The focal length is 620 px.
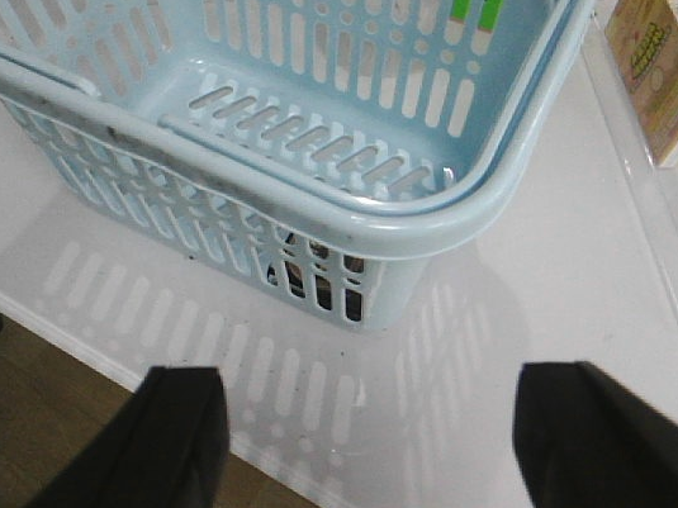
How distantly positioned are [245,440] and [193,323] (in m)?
0.08

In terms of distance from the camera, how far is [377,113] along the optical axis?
1.569ft

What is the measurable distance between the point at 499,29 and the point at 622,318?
0.688ft

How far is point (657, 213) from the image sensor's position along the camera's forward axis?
0.47 meters

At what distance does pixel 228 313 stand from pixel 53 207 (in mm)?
155

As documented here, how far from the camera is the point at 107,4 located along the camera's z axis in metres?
0.42

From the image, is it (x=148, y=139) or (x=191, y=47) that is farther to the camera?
(x=191, y=47)

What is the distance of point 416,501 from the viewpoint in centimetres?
36.3

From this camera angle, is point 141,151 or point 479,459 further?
point 479,459

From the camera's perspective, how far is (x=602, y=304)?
1.406 feet

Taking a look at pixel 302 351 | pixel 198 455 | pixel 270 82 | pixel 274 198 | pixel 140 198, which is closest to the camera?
pixel 198 455

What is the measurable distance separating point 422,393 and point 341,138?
0.683ft

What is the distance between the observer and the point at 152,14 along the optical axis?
0.46 m

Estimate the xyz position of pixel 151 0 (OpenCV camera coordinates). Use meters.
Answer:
(-0.135, -0.183, 0.455)

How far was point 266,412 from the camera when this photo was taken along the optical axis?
386 mm

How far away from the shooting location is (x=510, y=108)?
270 millimetres

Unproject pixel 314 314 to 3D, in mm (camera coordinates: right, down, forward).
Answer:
(-16, 40, 414)

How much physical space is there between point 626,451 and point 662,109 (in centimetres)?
45.9

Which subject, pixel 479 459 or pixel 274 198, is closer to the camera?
pixel 274 198

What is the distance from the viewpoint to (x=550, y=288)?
43.4 cm

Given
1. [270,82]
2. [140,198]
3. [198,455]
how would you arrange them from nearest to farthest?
1. [198,455]
2. [140,198]
3. [270,82]

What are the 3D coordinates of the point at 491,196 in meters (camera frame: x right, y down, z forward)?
(0.060, -0.023, 0.245)

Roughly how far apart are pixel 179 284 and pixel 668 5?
0.41 metres
